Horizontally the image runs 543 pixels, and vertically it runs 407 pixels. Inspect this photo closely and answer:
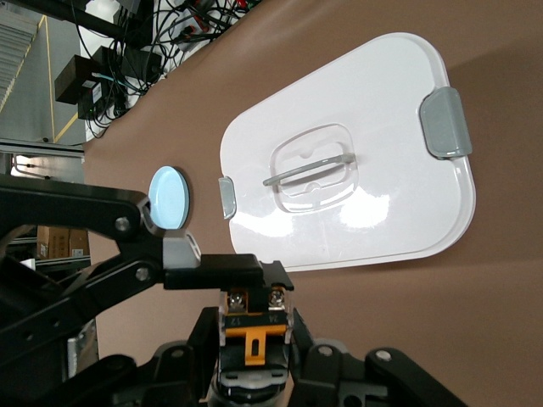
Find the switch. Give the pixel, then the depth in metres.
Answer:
[254,326], 0.124 metres

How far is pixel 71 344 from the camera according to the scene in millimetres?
113

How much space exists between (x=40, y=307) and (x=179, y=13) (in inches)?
34.82

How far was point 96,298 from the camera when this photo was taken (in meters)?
0.110

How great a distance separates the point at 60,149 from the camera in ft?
4.035

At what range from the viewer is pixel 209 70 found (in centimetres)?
77.7

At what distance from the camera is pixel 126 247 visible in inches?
4.36

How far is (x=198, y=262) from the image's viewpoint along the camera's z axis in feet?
0.403

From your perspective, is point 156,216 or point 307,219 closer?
point 307,219

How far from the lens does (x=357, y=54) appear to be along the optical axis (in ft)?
1.188

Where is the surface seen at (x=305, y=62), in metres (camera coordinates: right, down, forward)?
(0.057, -0.259, 0.595)

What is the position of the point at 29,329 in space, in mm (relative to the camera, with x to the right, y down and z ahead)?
(-79, 40, 105)

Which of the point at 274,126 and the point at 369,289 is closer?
the point at 274,126

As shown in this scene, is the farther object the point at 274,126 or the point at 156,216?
the point at 156,216

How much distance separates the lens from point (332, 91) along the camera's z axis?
384 millimetres

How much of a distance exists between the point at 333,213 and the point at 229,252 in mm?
397

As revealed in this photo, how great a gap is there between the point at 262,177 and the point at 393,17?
0.314 m

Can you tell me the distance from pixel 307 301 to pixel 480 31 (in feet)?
1.569
